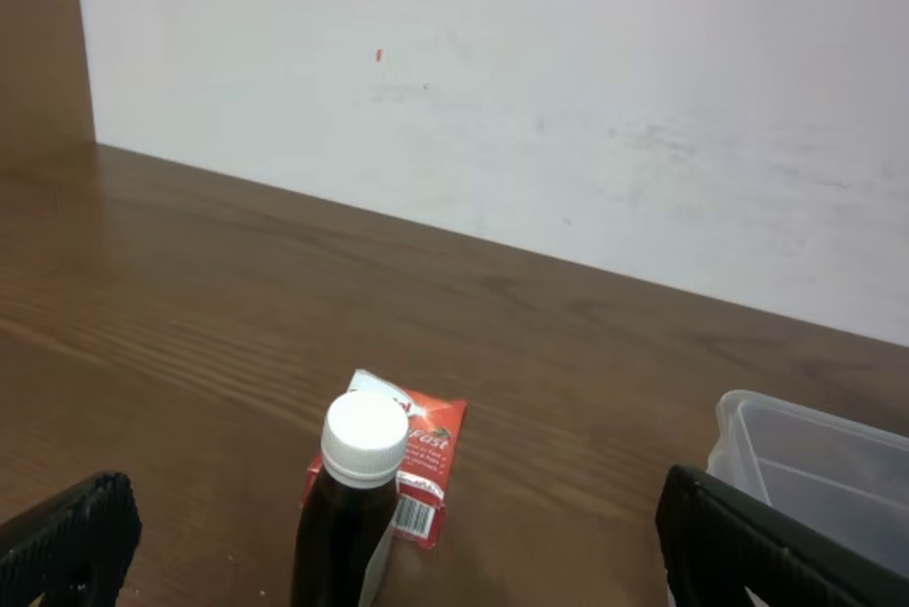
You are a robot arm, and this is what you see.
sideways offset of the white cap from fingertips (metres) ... left 0.007
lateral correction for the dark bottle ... left
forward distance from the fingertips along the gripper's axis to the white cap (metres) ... 0.075
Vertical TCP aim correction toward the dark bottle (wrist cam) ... down
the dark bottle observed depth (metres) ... 0.196
